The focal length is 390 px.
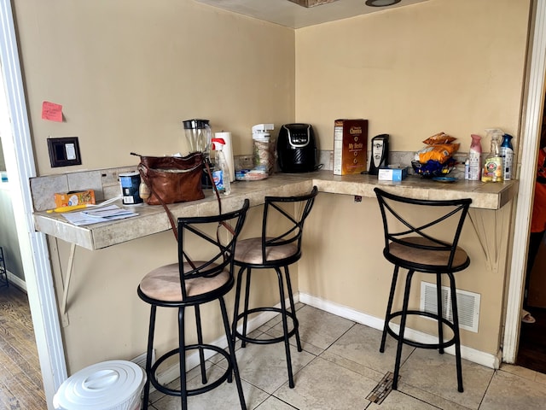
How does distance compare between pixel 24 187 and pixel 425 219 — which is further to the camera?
pixel 425 219

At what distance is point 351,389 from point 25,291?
9.67ft

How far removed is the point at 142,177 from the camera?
165 centimetres

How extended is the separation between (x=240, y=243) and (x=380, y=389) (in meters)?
1.09

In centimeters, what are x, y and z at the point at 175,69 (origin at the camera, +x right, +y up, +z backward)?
(-51, 71, -206)

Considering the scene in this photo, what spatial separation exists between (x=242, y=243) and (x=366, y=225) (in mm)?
884

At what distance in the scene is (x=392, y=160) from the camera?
8.11 feet

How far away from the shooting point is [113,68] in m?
1.81

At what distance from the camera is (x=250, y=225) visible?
2580mm

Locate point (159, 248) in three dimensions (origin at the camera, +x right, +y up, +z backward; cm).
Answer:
(-60, -23, -207)

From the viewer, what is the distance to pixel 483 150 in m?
2.13

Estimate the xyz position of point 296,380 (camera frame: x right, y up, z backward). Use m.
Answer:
(0.13, -0.97, -2.18)

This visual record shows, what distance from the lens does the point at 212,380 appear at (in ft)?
7.23

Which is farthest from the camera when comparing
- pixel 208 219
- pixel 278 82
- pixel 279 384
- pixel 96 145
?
pixel 278 82

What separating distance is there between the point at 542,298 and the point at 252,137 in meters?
2.52

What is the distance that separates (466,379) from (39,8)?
8.86 ft

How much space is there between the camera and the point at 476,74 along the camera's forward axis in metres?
2.10

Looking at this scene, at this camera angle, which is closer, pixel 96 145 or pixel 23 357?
pixel 96 145

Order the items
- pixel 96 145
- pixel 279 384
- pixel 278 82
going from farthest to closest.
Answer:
pixel 278 82
pixel 279 384
pixel 96 145

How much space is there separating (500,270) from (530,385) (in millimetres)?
611

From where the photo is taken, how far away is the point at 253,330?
2.72 meters

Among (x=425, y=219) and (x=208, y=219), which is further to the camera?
(x=425, y=219)

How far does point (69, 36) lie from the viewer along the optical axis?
1.65m
